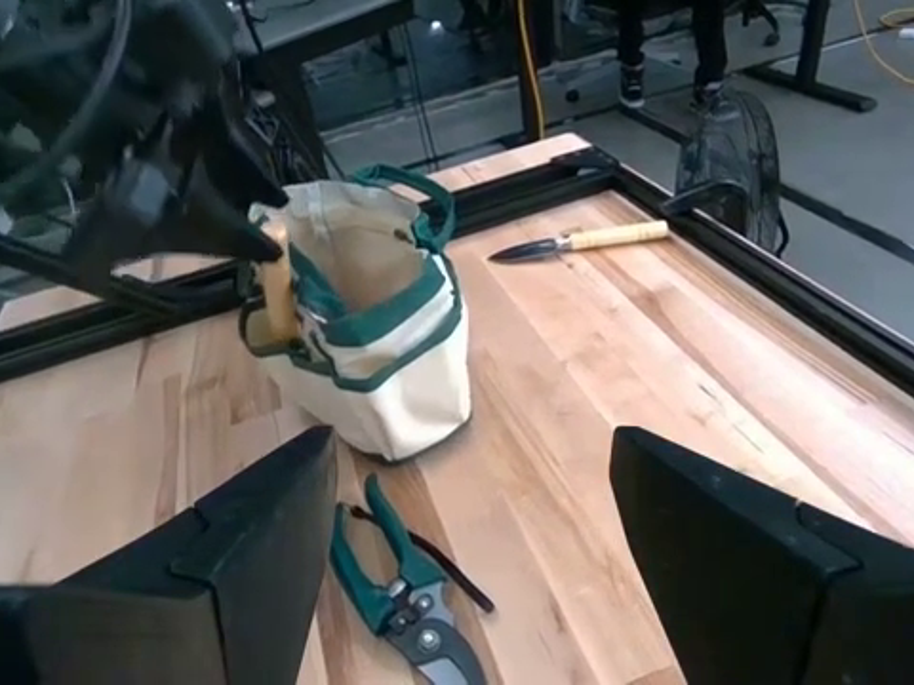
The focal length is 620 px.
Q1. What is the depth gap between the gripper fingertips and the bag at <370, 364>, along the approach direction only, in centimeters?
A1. Around 23.4 centimeters to go.

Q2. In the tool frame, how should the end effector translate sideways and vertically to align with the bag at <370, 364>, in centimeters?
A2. You'd move 4.4 centimeters to the left and 8.2 centimeters down.

